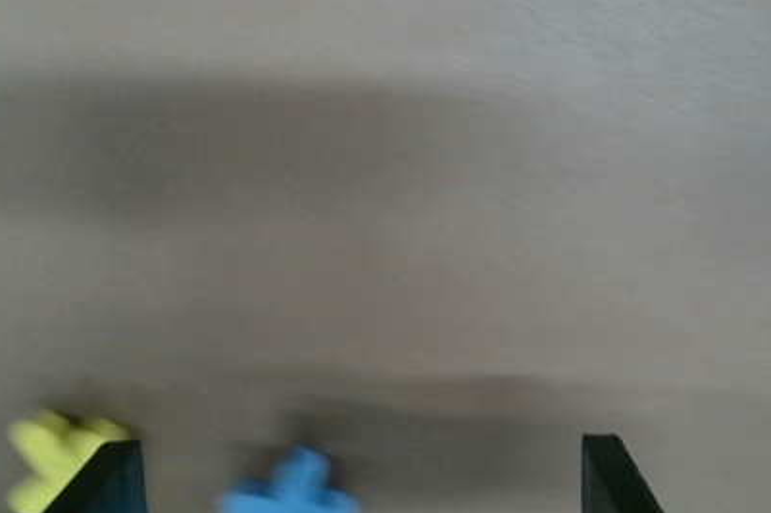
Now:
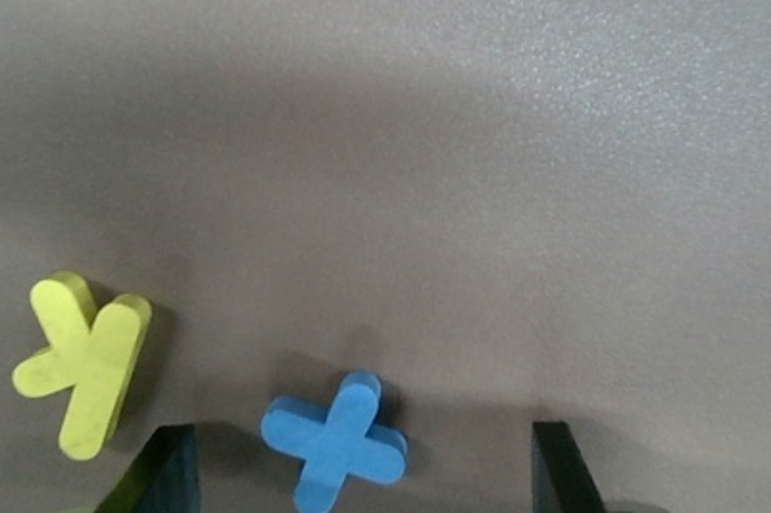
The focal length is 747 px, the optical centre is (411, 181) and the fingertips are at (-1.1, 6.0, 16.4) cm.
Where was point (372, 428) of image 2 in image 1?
[326, 495]
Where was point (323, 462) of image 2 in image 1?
out of view
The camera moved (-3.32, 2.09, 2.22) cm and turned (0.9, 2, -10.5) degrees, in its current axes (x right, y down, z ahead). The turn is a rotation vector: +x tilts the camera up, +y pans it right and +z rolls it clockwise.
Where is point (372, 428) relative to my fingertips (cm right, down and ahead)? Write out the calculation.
Match in image 1: (326, 495)
Lens distortion: small
Without the rotation = (326, 495) rotated by (-0.9, -2, 10.5) degrees = (241, 487)
Parallax in x = 241 - 372 = -131 px
Pixels from centre = 241 - 411 = -170 px
Depth = (focal length * move right - pixels from centre * move ahead) / parallax = (747 * (-3.32) - (-170) * 2.22) / (-131) = (-2480.04 - (-377.4)) / (-131) = -2102.64 / (-131) = 16.1 cm
Right of the camera = (x - centre x) * depth / focal length = (372 - 411) * 16.1 / 747 = -0.8 cm
Down from the camera = (y - centre y) * depth / focal length = (428 - 181) * 16.1 / 747 = 5.3 cm
From the fingertips = (right, down, depth) - fingertips = (-0.8, 5.3, 16.1) - (-1.1, 6.0, 16.4) = (0.3, -0.7, -0.3) cm
Would closing now pinch that exact spot? yes
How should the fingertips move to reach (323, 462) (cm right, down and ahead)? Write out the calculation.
Match in image 1: out of view, so can't triangulate
Estimated depth ~ 14.8 cm
Right of the camera = (x - centre x) * depth / focal length = (323 - 411) * 14.8 / 747 = -1.7 cm
Down from the camera = (y - centre y) * depth / focal length = (462 - 181) * 14.8 / 747 = 5.6 cm
From the fingertips = (right, down, depth) - fingertips = (-1.7, 5.6, 14.8) - (-1.1, 6.0, 16.4) = (-0.6, -0.4, -1.6) cm
Would closing now pinch that exact spot? yes
